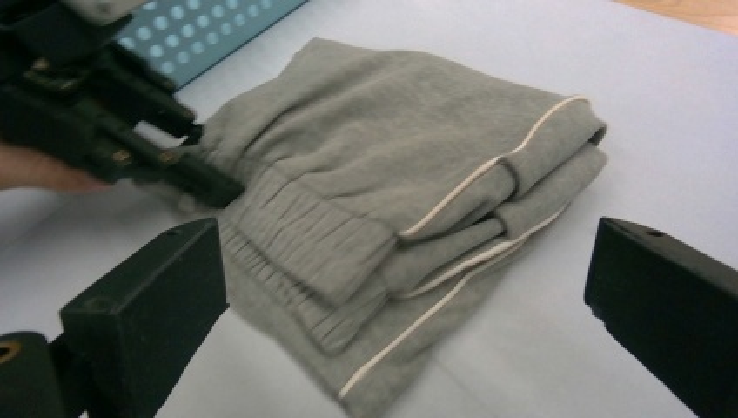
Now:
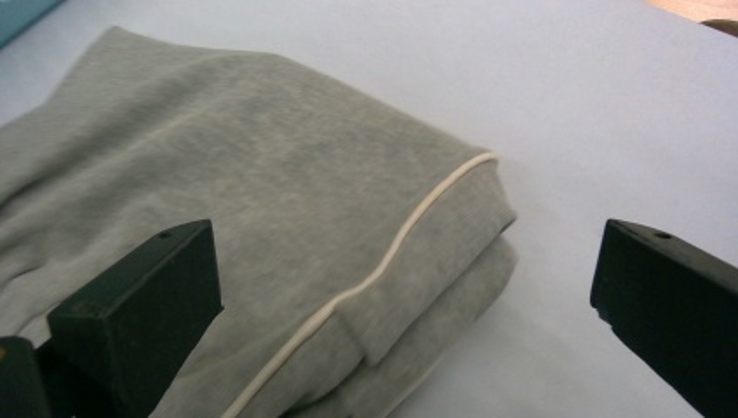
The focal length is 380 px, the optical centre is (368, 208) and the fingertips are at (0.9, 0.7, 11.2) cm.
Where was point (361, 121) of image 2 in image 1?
[492, 85]
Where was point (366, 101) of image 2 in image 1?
[493, 78]
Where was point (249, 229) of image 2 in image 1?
[423, 140]
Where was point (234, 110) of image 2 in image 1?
[408, 77]
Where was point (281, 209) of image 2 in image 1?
[442, 132]
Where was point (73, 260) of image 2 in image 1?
[310, 154]
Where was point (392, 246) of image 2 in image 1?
[531, 131]
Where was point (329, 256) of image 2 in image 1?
[478, 155]
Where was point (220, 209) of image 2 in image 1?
[399, 134]
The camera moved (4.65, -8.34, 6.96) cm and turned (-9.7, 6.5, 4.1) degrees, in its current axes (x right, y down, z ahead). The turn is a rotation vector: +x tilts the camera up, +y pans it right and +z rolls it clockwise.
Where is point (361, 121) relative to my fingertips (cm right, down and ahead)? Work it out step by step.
Match in image 1: (492, 85)
Lens distortion: small
Corrected for the turn = (492, 85) rotated by (9.7, -6.5, -4.1) degrees = (441, 6)
Disparity in y = 6 − 121 = -115 px
Pixels from centre = 6 − 208 = -202 px
Depth = (focal length × move down − pixels from centre × move ahead) / disparity = (380 × (-8.34) − (-202) × 6.96) / (-115) = (-3169.2 − (-1405.92)) / (-115) = -1763.28 / (-115) = 15.3 cm
Right of the camera = (x − centre x) × depth / focal length = (361 − 368) × 15.3 / 380 = -0.3 cm
Down from the camera = (y − centre y) × depth / focal length = (121 − 208) × 15.3 / 380 = -3.5 cm
From the fingertips = (right, down, depth) − fingertips = (-0.3, -3.5, 15.3) − (0.9, 0.7, 11.2) = (-1.2, -4.2, 4.1) cm
Is that point where the fingertips would close? no
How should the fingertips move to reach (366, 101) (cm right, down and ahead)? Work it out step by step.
Match in image 1: (493, 78)
Lens distortion: small
Corrected for the turn = (493, 78) rotated by (9.7, -6.5, -4.1) degrees = (442, -2)
Disparity in y = -2 − 101 = -103 px
Pixels from centre = -2 − 208 = -210 px
Depth = (focal length × move down − pixels from centre × move ahead) / disparity = (380 × (-8.34) − (-210) × 6.96) / (-103) = (-3169.2 − (-1461.6)) / (-103) = -1707.6 / (-103) = 16.6 cm
Right of the camera = (x − centre x) × depth / focal length = (366 − 368) × 16.6 / 380 = -0.1 cm
Down from the camera = (y − centre y) × depth / focal length = (101 − 208) × 16.6 / 380 = -4.7 cm
From the fingertips = (right, down, depth) − fingertips = (-0.1, -4.7, 16.6) − (0.9, 0.7, 11.2) = (-1.0, -5.4, 5.4) cm
Is that point where the fingertips would close? no
